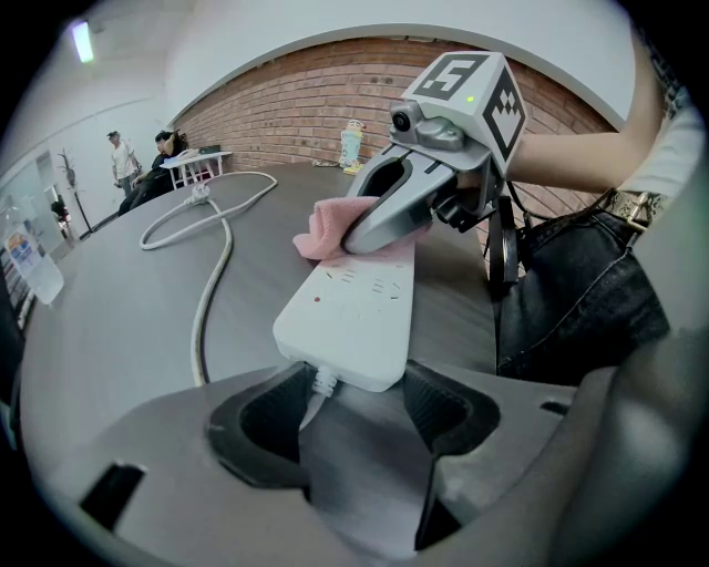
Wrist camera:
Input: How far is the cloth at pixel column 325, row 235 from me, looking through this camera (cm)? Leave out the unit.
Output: 12
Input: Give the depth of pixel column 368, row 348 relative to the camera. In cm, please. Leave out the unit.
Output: 9
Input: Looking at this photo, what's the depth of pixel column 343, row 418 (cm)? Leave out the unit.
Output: 9
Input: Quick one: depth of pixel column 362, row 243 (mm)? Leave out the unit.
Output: 136
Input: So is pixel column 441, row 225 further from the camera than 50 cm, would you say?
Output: no
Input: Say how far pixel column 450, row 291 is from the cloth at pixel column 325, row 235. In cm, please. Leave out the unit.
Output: 16
